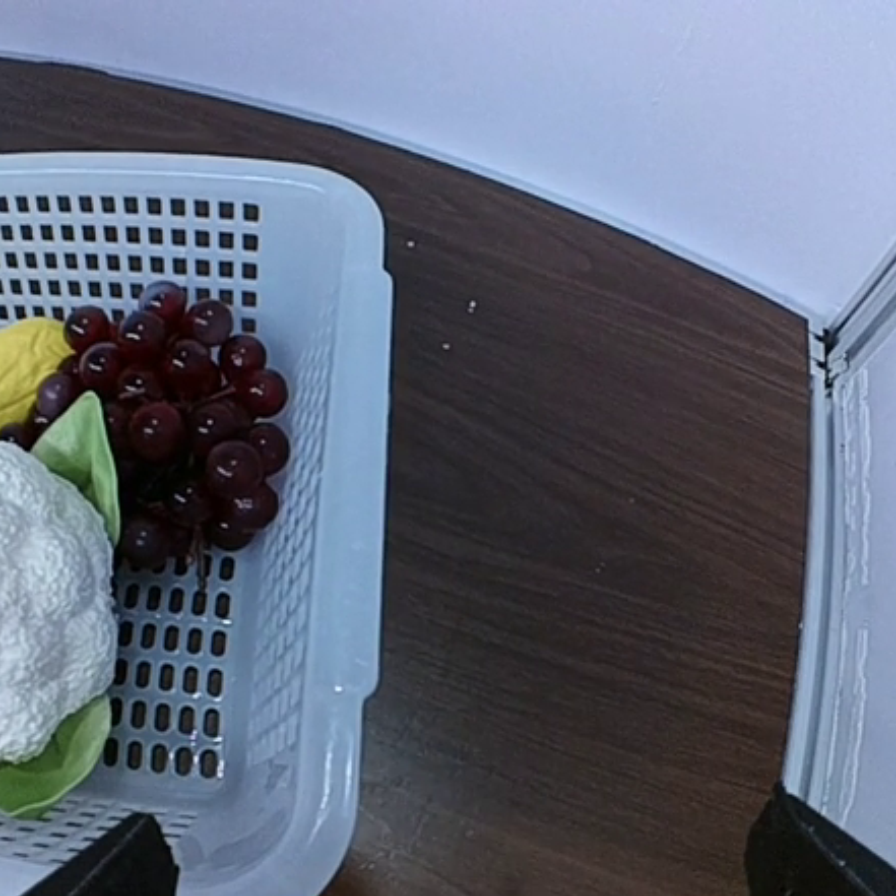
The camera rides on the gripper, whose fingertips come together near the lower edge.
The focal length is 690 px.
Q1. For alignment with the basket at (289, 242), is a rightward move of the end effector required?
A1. no

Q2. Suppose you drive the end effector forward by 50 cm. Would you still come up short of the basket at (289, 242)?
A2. no

